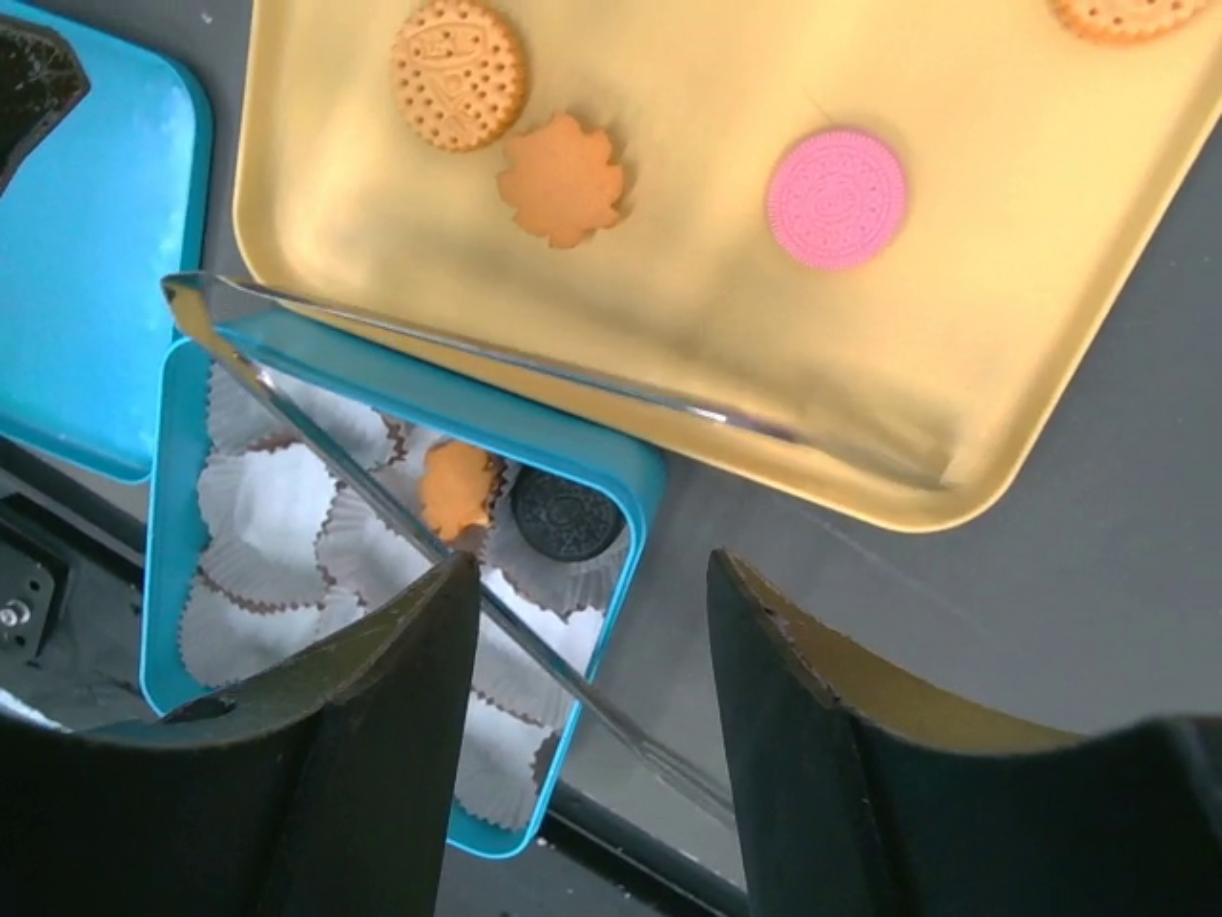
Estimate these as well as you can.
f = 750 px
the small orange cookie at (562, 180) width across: 3.8 centimetres.
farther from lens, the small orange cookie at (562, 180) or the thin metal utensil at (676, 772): The thin metal utensil.
